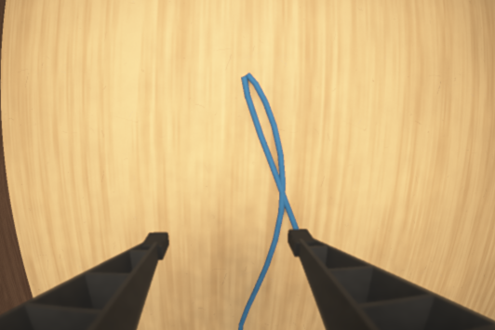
Query: The surface at 398,33 — how far ahead of the fingertips along the approach axis? Round it. Reply in plain English.
Result: About 7 cm along the axis.
Query: how much do we shift the wrist sideways to center the fingers on the surface at 452,210
Round it. Reply in plain English.
Result: Around 19 cm to the right.
Query: Which way is the surface at 435,178 from the gripper, left or right? Reply in plain English.
Result: That's right.
Query: Determine the vertical component, in the gripper camera image, of the surface at 435,178's offset from the gripper's pointing line. Round it. Reply in plain English.
Result: Approximately 2 cm up.
Query: How far is it, along the gripper's heading, from the fingertips to the surface at 435,178? Round it. Reply in plain English.
Result: Roughly 7 cm ahead of the tips.
Query: How far does the surface at 398,33 sit to either side of the jaws? Round it. Reply in plain English.
Result: My estimate is 12 cm to the right.
